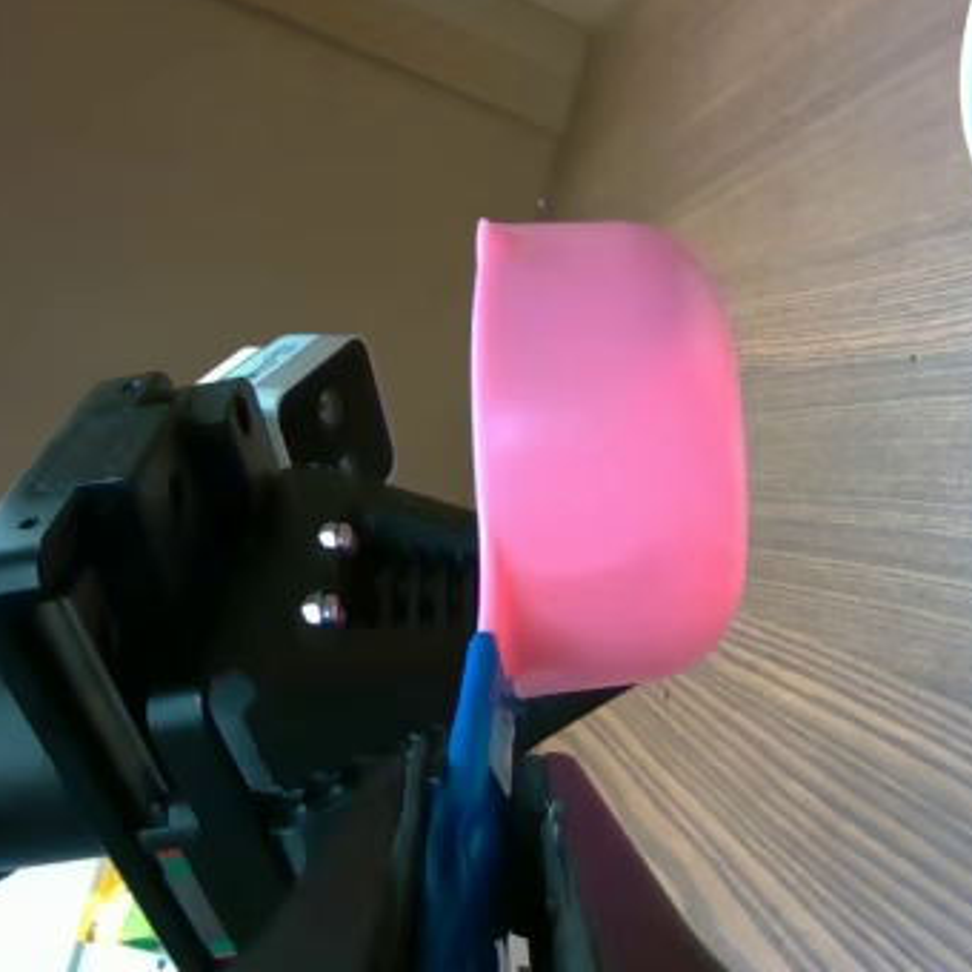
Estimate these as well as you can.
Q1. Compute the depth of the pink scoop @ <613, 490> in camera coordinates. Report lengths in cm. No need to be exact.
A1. 11 cm

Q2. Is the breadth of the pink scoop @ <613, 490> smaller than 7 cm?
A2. Yes

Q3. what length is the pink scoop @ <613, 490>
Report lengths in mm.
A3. 60 mm

